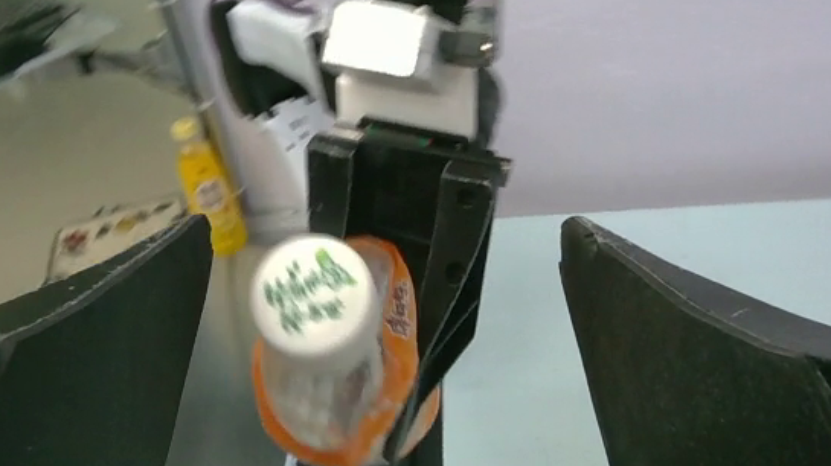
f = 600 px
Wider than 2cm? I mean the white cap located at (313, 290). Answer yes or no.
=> Yes.
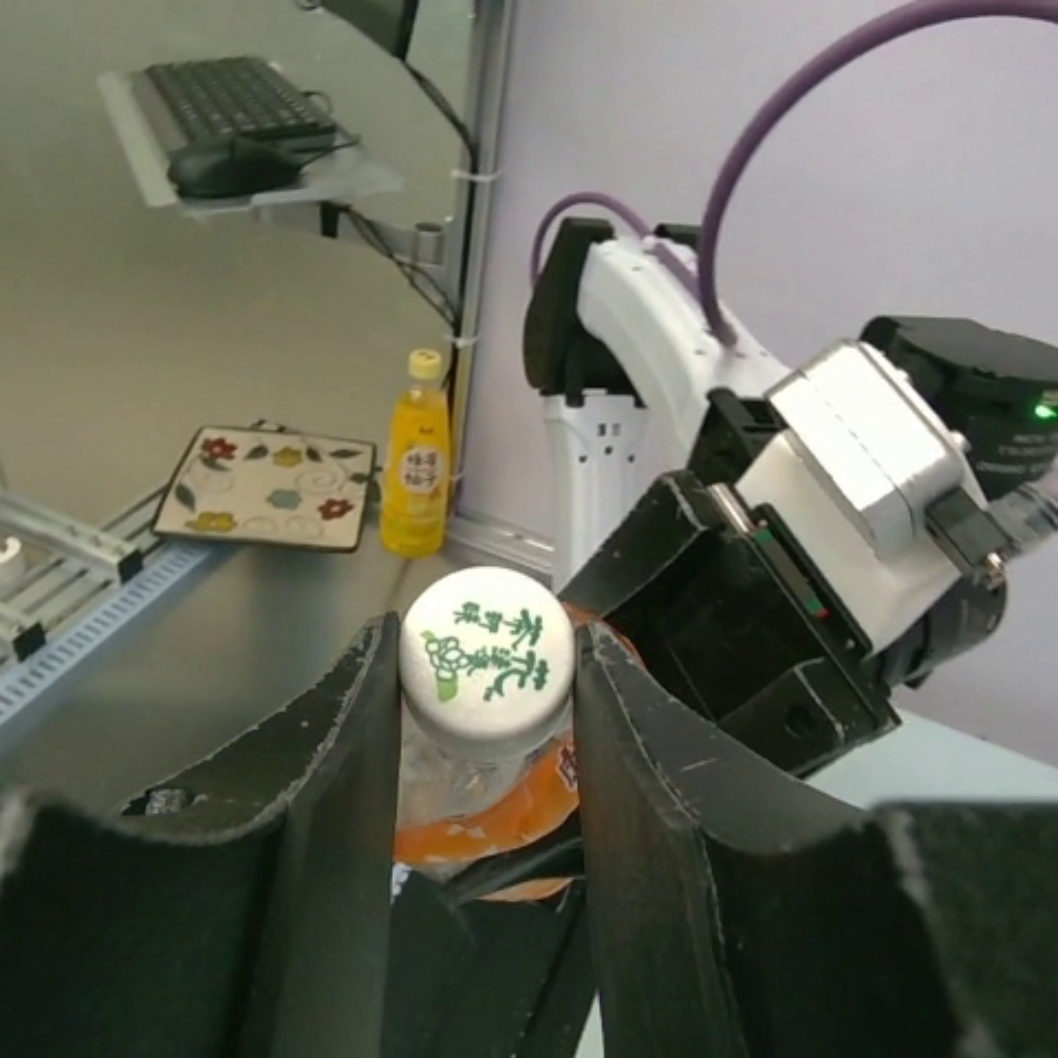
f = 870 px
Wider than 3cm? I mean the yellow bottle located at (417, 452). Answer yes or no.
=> Yes.
